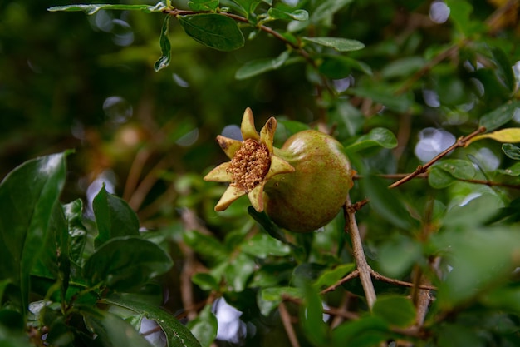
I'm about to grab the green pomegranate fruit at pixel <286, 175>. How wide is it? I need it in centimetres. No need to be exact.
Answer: About 4 cm.
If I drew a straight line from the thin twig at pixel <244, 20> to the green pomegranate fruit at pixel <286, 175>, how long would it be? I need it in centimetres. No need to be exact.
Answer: I'd say 8 cm.
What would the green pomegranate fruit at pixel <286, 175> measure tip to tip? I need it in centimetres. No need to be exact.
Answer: My estimate is 7 cm.
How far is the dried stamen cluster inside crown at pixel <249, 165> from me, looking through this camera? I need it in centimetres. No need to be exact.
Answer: The dried stamen cluster inside crown at pixel <249, 165> sits about 39 cm away.
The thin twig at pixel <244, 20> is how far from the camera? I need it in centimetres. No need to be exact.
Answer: 40 cm or so.
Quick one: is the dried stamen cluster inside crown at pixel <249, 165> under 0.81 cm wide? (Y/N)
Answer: N.
